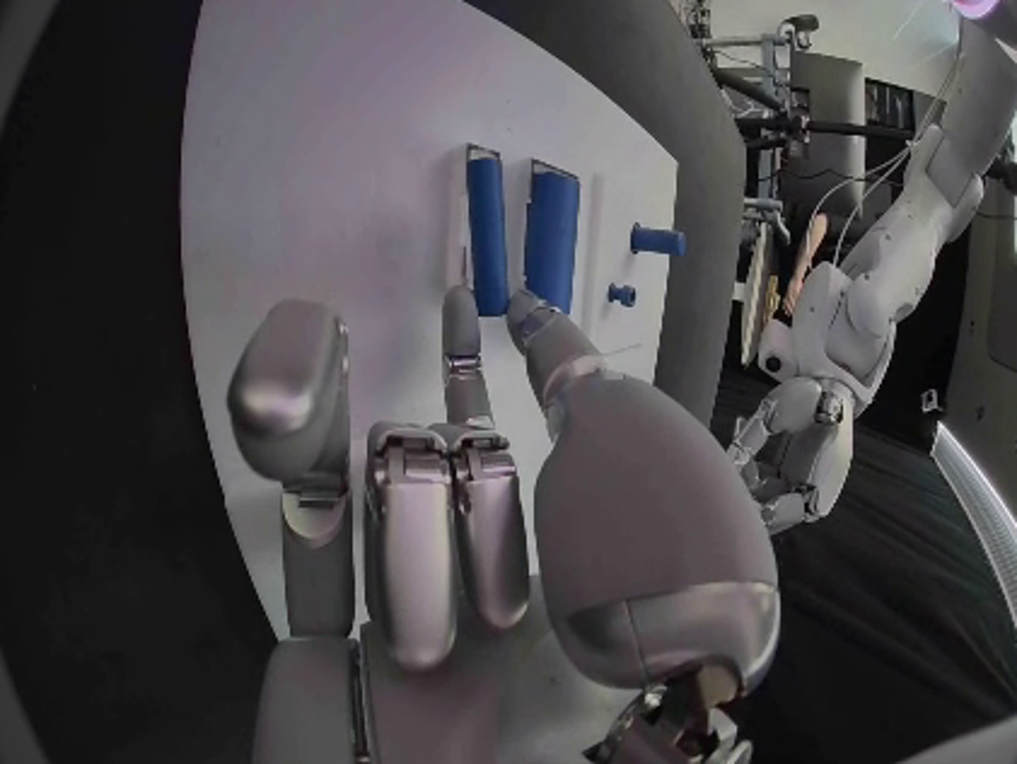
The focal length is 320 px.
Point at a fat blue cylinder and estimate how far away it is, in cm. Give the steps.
Position in the image: (551, 221)
Edge pixels: (527, 238), (576, 242)
Apparent span = √((576 − 527)² + (242 − 238)²) = 49 px
Physical span ≈ 2.5 cm
Depth = focal length × physical span ÷ apparent span = 320 × 2.5 ÷ 49 = 16.3 cm
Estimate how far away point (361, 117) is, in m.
0.102
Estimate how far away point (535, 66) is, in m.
0.152
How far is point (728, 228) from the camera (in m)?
0.512
